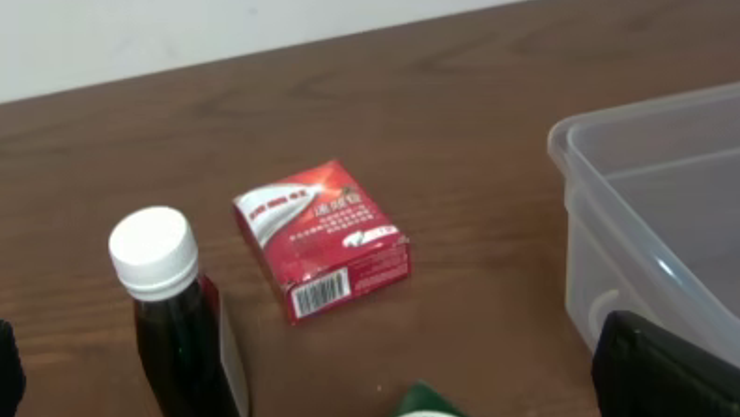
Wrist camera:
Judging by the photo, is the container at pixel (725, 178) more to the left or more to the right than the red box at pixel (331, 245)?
Right
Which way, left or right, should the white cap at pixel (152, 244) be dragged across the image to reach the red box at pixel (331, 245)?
Right
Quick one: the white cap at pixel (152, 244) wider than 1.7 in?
No
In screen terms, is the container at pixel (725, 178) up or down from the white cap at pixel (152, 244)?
Up
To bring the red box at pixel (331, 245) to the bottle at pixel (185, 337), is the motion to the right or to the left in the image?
Left
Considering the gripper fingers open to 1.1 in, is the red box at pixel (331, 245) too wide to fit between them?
Yes
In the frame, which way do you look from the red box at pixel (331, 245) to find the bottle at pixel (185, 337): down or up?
Down
